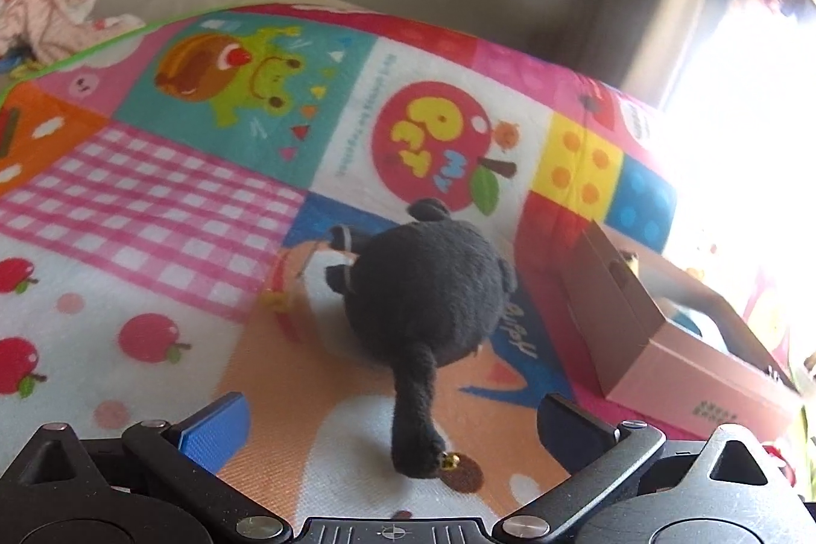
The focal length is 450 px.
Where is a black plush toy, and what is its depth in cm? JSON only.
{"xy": [426, 293], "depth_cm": 19.1}
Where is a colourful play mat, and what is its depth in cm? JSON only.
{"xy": [148, 226], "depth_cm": 23.9}
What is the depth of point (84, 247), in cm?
20.1
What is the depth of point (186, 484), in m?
0.07
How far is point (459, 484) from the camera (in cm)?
17.3
